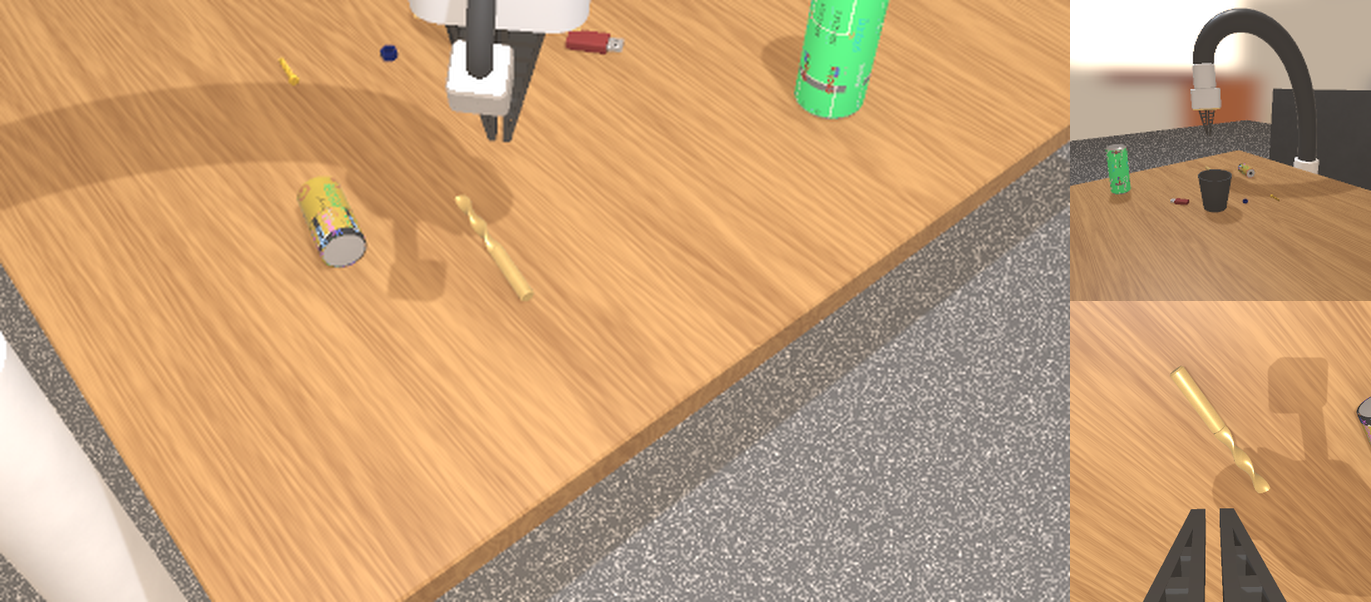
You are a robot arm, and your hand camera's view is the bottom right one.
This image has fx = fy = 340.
The camera's distance to the spot at pixel (1200, 330) comes out to 0.207 m.
Seen from the camera, the spot at pixel (1173, 412) lies at a depth of 0.226 m.
The distance from the spot at pixel (1198, 418) to the spot at pixel (1173, 412) is 0.017 m.
Of the spot at pixel (1353, 374) and the spot at pixel (1134, 542), the more distant from the viewpoint is the spot at pixel (1134, 542).
The spot at pixel (1211, 365) is at a depth of 0.216 m.
The distance between the lens and the spot at pixel (1142, 519) is 0.258 m.
The spot at pixel (1198, 418) is at a depth of 0.229 m.
The spot at pixel (1142, 519) and the spot at pixel (1134, 542) are 0.023 m apart.
